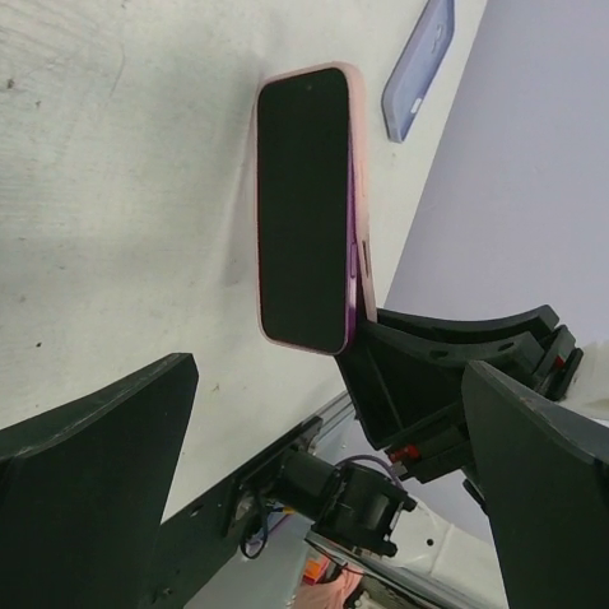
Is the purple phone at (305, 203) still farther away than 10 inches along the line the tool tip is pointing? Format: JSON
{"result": false}
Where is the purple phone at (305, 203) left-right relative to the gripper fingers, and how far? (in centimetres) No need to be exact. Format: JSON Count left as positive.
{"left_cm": 2}
